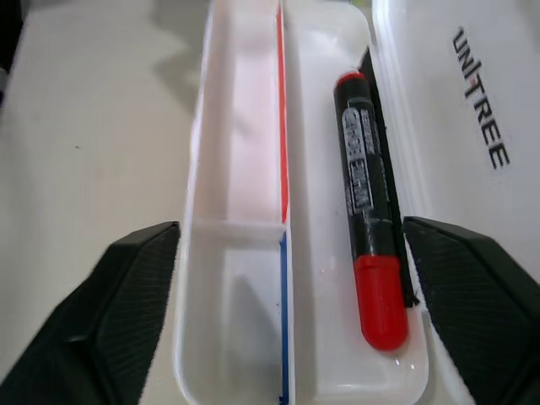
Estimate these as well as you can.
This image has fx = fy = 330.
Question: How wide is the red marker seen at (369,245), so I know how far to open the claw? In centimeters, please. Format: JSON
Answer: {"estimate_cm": 1.7}

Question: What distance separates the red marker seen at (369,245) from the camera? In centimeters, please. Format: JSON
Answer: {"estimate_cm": 12.9}

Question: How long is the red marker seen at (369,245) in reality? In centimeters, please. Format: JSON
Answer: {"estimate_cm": 12.2}

